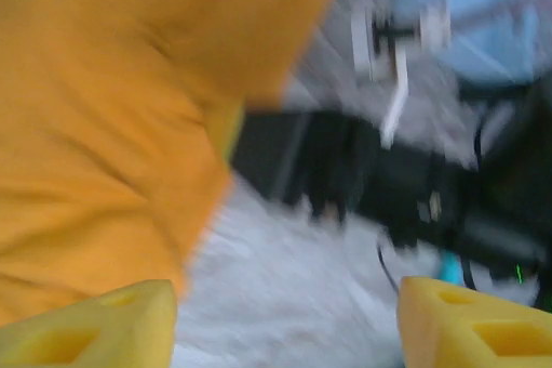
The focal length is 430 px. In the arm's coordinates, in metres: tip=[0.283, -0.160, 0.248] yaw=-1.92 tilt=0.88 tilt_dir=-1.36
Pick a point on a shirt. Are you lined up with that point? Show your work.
Shirt: at (79, 99)
Spot straight below the gripper: (18, 195)
Offset right in the picture ≈ 0.037 m
Offset up in the picture ≈ 0.058 m
Picture right, in the arm's axes = (cos(yaw), sin(yaw)) = (cos(-1.92), sin(-1.92)) = (-0.342, -0.940)
Picture up, in the arm's axes = (-sin(yaw), cos(yaw)) = (0.940, -0.342)
Move = offset right × picture right + offset up × picture up = 0.037 × (-0.342, -0.940) + 0.058 × (0.940, -0.342) = (0.042, -0.055) m
Goal = tip + move = (0.283, -0.160) + (0.042, -0.055) = (0.325, -0.215) m
Length of the move = √(0.042² + (-0.055)²) = 0.069 m
Lined up (within 0.02 m)? 0.069 ≥ 0.02, so no
